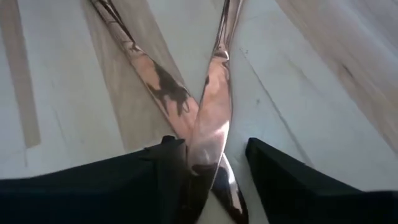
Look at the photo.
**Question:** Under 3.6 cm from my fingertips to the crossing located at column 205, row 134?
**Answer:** Yes.

